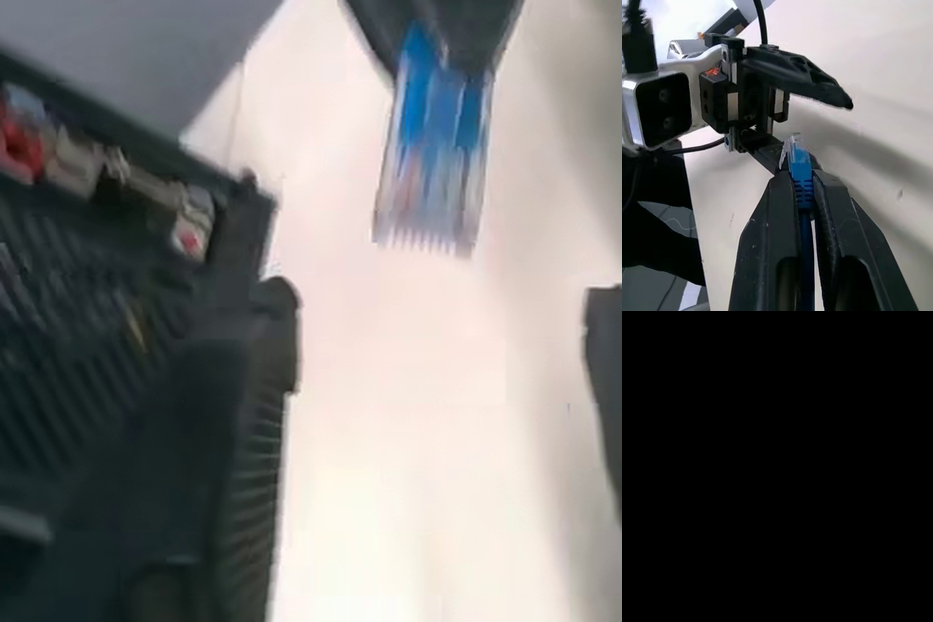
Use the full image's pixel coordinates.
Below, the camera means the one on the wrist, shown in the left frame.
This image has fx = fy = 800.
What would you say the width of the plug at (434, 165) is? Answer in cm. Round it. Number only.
1
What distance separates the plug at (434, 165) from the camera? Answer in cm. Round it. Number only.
8
